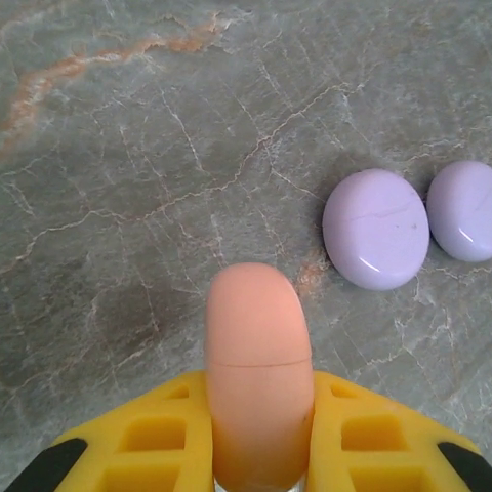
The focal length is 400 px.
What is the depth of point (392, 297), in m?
0.181
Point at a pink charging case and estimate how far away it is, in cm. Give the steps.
Location: (257, 328)
Edges: (207, 381), (311, 372)
Span in the image = sqrt((311 - 207)**2 + (381 - 372)**2) = 104 px
Real span ~ 1.9 cm
Depth = focal length * real span / span in the image = 400 * 1.9 / 104 = 7.3 cm
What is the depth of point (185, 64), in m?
0.145
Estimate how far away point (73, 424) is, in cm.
11.6
